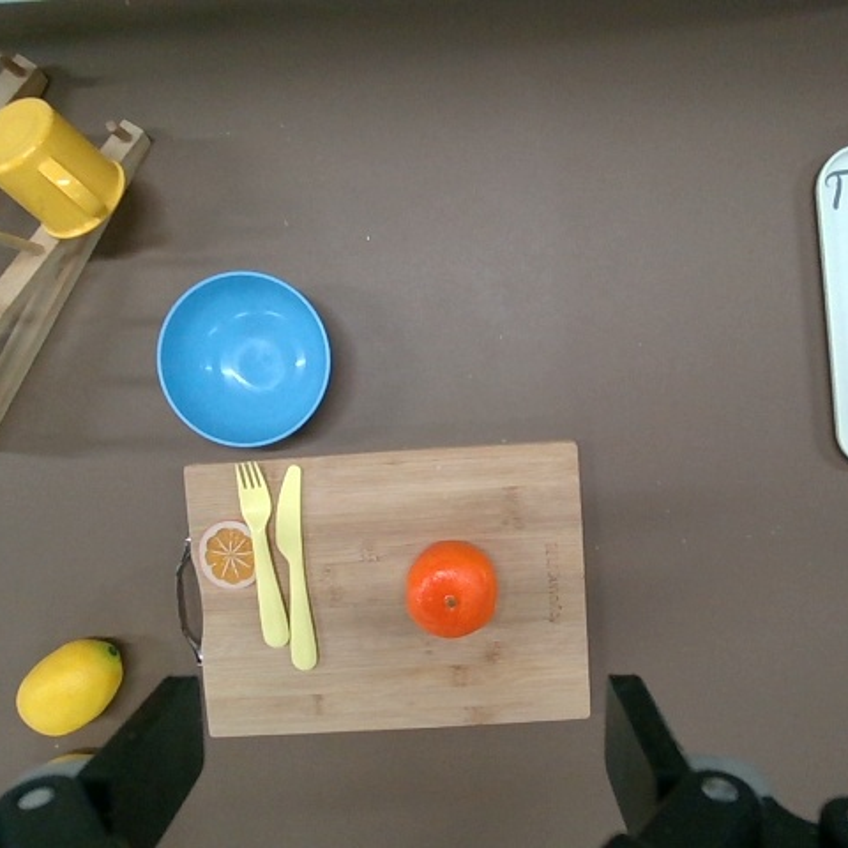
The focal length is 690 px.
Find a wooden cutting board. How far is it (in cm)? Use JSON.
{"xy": [375, 507], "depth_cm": 57.1}
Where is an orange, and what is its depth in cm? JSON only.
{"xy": [453, 583], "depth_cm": 51.7}
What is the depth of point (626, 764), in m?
0.131
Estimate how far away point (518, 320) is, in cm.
57.4
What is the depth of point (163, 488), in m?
0.587
